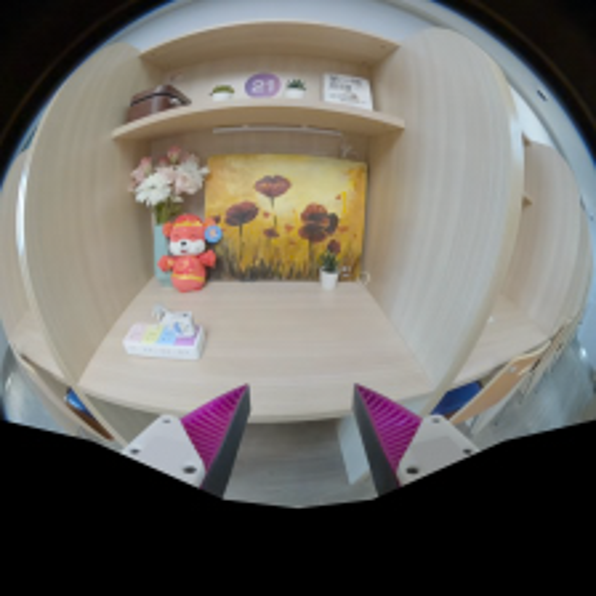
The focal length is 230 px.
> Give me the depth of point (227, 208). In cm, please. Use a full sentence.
Point (227, 208) sits 63.9 cm from the camera.
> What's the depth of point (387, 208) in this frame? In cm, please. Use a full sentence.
The camera is separated from point (387, 208) by 56.2 cm.
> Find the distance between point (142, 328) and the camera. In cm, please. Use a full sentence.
From the lens, point (142, 328) is about 42.6 cm away.
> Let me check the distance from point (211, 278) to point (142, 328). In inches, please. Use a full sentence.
Between point (211, 278) and point (142, 328), the distance is 12.5 in.
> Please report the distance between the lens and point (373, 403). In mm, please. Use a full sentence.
In this image, the depth of point (373, 403) is roughly 120 mm.
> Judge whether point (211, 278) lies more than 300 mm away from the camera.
Yes
